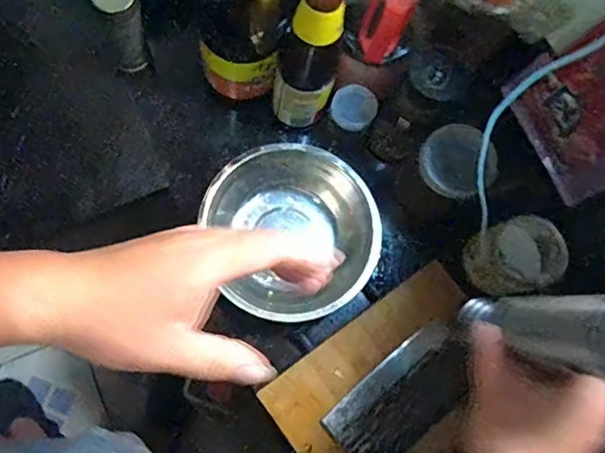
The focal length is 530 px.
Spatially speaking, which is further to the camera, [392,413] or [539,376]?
[392,413]

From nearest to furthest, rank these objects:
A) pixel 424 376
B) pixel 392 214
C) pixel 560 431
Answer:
pixel 560 431 < pixel 424 376 < pixel 392 214

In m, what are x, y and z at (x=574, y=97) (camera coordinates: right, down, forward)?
(0.328, -0.157, 0.686)

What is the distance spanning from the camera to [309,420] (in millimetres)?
621

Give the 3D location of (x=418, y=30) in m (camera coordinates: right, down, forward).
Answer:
(0.127, -0.219, 0.612)

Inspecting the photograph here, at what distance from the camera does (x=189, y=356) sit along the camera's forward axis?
0.924ft

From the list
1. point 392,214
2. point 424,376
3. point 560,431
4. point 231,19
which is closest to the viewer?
point 560,431

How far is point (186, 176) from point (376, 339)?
329mm

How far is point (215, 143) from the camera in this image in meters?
0.707

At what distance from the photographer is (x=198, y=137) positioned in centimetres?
70.5

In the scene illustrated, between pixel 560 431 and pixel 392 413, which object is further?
pixel 392 413

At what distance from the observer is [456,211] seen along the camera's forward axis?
27.18 inches

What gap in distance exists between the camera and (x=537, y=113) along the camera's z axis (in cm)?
71.5

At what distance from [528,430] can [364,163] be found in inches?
16.33

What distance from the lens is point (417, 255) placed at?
70.7 cm

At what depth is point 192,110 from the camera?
69.8 centimetres

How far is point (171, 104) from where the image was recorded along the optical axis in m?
0.697

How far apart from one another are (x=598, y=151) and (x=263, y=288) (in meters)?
0.444

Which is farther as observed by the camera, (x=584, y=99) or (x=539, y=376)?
(x=584, y=99)

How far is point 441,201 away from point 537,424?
0.375m

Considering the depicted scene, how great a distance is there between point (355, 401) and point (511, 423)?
28.7 centimetres

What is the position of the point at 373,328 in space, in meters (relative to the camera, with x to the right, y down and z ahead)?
(0.085, 0.125, 0.654)

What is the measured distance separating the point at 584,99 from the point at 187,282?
599 mm
